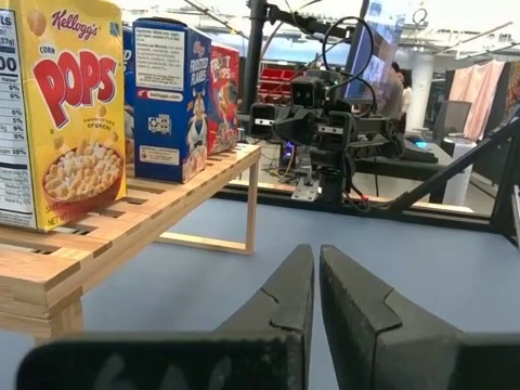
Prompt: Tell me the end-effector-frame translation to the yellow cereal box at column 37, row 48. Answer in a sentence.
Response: Reaching the yellow cereal box at column 37, row 48 means the fingers travel 121mm to the left, 65mm up and 71mm forward.

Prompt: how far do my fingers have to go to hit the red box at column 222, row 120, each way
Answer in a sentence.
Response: I can touch the red box at column 222, row 120 with my fingertips by moving 79mm to the left, 4mm up and 296mm forward.

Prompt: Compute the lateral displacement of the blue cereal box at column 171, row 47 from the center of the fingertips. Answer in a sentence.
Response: Measured sideways from the fingers, the position of the blue cereal box at column 171, row 47 is 93mm to the left.

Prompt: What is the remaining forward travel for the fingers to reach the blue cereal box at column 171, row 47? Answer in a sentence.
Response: In the gripper's forward direction, the gap from the tips to the blue cereal box at column 171, row 47 measures 179mm.

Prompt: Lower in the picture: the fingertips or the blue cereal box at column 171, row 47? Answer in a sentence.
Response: In the picture, the fingertips appear lower than the blue cereal box at column 171, row 47.

